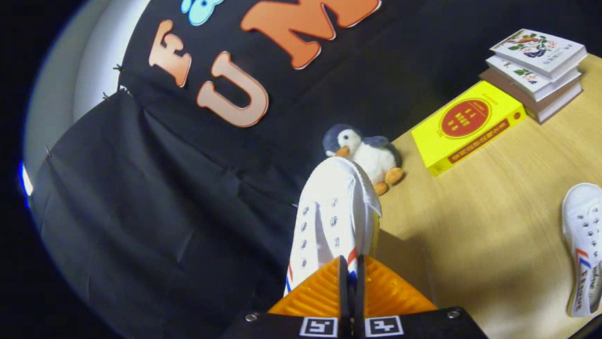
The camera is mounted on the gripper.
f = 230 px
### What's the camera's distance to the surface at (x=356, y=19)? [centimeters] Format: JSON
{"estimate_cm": 51.8}

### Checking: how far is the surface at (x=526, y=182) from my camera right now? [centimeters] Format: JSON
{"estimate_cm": 23.8}

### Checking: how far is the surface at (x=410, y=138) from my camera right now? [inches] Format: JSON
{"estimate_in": 24.4}

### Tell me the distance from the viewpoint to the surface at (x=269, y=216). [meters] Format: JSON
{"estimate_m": 1.157}

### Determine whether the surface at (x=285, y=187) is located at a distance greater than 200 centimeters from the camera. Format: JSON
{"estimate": false}

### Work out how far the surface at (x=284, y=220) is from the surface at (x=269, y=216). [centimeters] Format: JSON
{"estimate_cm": 8.4}

